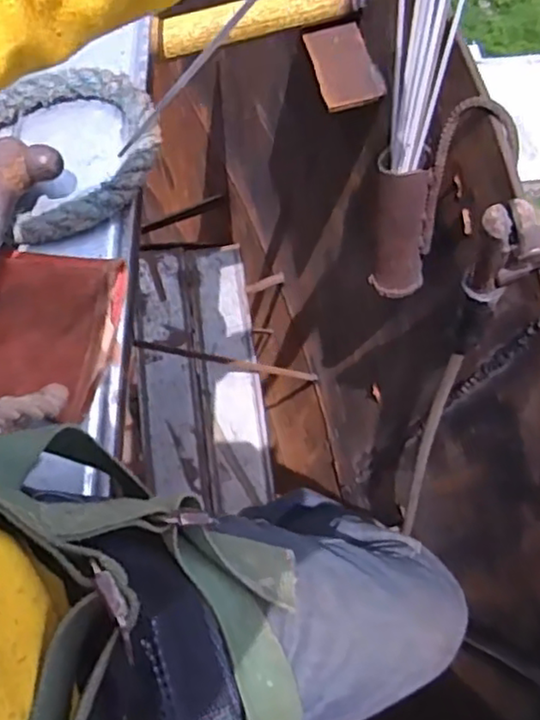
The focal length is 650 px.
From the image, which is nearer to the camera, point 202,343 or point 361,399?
point 361,399

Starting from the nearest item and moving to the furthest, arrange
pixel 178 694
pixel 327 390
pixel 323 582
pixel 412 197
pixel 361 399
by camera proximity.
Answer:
pixel 178 694 → pixel 323 582 → pixel 412 197 → pixel 361 399 → pixel 327 390

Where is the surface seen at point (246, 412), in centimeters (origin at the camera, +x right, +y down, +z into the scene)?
(-6.0, 13.5, 169.9)

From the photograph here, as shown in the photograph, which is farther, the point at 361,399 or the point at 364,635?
the point at 361,399

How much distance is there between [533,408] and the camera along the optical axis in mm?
622

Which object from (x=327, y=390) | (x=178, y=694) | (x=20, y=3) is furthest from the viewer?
(x=327, y=390)

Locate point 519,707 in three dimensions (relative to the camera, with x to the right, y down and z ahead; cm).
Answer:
(28.4, 39.5, 75.5)

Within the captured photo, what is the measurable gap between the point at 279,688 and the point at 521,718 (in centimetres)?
46.8

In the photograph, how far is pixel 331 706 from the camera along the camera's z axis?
0.486 meters

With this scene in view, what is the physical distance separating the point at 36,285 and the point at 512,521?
561 millimetres

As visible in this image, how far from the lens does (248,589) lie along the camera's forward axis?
440mm

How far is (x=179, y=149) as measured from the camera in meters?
2.767

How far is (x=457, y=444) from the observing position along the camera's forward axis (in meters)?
0.825

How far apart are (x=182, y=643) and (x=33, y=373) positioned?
0.960 ft

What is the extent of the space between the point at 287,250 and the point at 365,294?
34.2cm

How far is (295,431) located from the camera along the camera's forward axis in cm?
237.3

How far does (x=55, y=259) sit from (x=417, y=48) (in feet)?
1.332

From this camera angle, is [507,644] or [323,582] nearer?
[323,582]

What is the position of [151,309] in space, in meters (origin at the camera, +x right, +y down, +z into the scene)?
(-0.313, -0.134, 1.718)

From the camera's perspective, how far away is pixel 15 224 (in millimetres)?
604

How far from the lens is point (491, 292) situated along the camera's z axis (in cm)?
56.5

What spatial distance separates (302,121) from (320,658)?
3.600 ft

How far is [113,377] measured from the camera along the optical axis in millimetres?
580
